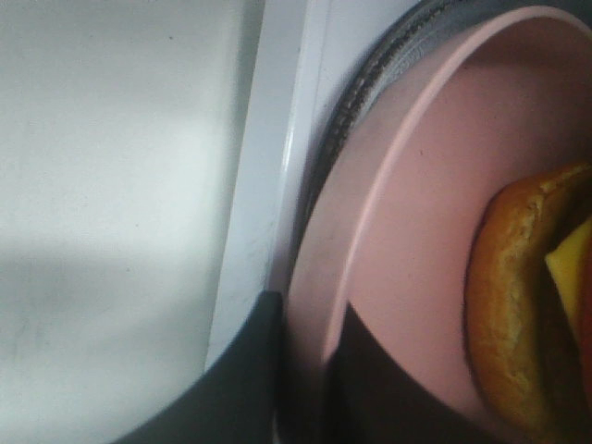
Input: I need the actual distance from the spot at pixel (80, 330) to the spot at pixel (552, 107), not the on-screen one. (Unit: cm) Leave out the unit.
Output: 18.0
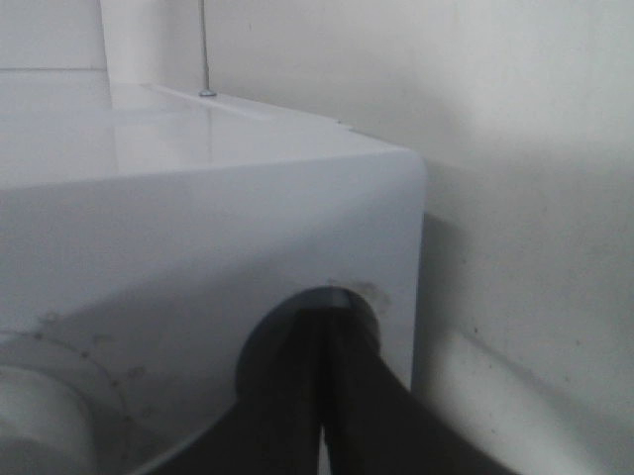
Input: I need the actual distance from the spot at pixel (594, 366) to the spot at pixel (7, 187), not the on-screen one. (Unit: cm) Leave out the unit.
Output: 11.0
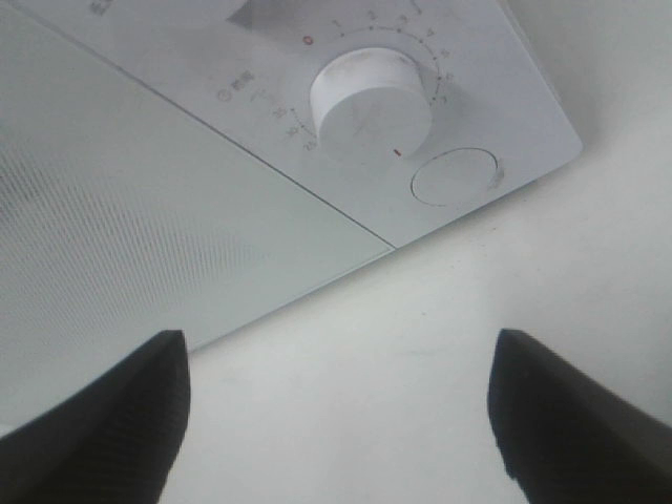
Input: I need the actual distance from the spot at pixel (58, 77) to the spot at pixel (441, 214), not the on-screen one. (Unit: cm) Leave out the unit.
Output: 15.8
